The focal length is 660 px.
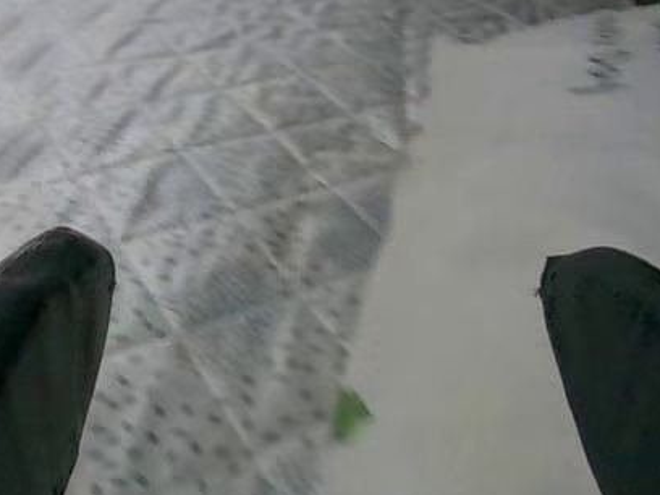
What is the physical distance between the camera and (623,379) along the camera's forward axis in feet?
0.281

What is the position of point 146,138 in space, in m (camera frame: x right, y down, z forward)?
(-0.174, -0.103, 0.611)

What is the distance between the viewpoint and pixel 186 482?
36.1 cm

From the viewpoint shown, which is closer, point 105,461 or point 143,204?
point 105,461

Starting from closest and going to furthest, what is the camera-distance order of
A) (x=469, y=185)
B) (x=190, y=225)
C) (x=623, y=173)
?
(x=623, y=173) → (x=469, y=185) → (x=190, y=225)

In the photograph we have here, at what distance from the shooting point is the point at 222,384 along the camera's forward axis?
413 mm

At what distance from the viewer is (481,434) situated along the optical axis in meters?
0.267

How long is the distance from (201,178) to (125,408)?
0.242 m

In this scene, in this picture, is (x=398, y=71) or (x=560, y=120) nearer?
(x=560, y=120)

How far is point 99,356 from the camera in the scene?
0.320ft

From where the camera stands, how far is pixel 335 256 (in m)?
0.521

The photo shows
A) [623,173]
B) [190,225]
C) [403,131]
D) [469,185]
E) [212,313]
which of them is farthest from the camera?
[403,131]

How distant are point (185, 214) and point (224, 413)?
0.194 m

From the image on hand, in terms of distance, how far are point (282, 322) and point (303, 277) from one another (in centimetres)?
4.9

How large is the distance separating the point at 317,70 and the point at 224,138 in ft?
0.607

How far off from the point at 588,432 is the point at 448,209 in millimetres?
299

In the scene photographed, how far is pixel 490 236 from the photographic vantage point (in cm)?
34.8

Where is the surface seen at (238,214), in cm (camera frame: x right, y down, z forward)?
(-7.7, -2.8, 54.2)

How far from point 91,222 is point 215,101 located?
226 mm

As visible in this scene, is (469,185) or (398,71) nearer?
(469,185)

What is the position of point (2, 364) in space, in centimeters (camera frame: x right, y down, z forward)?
(-3.2, 1.1, 6.2)

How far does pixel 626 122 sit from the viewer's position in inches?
14.93

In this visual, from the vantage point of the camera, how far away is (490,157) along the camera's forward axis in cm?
40.7
